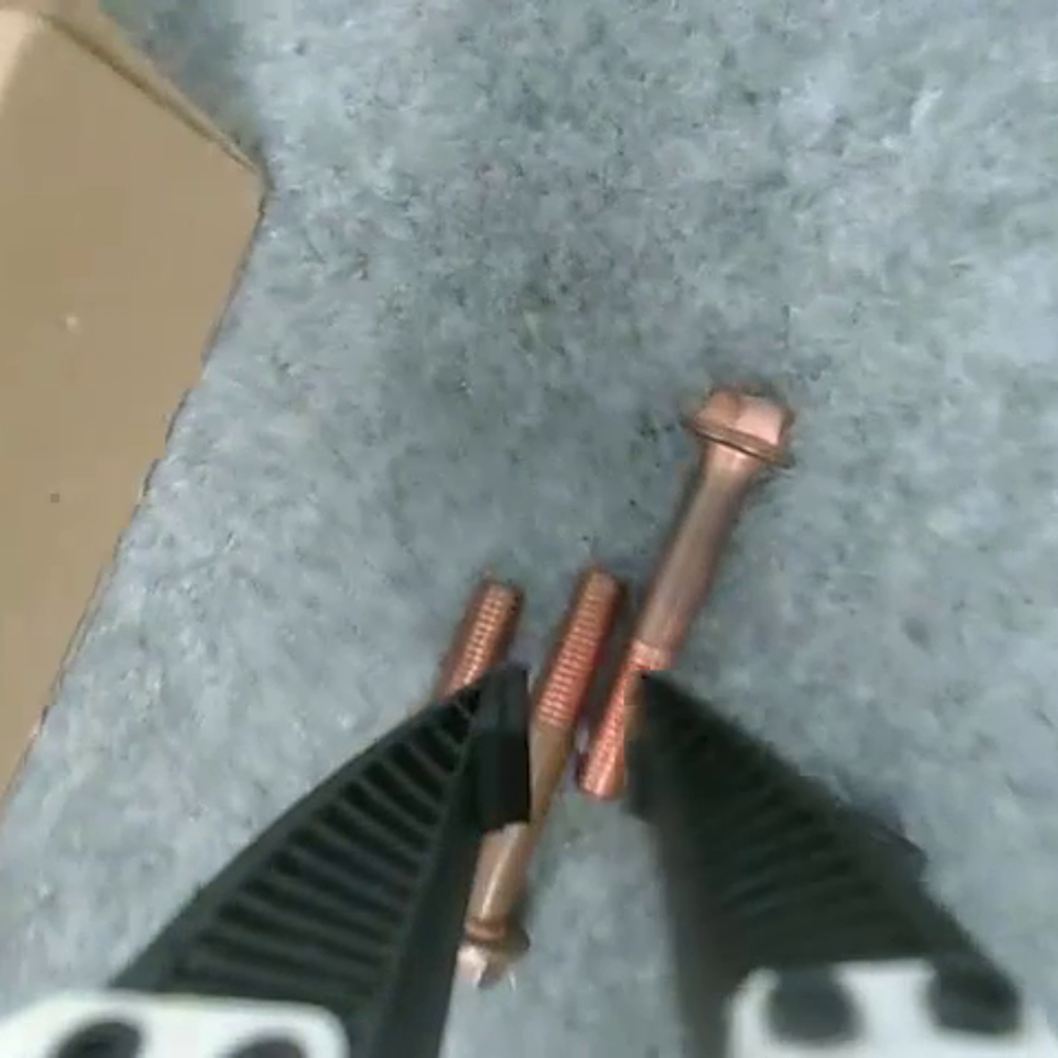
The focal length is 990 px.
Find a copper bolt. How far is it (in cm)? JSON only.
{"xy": [492, 946], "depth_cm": 16.9}
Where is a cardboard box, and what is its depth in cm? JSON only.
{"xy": [67, 243], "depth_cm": 15.1}
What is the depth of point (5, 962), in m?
0.202
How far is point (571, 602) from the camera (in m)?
0.178
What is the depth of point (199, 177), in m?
0.173
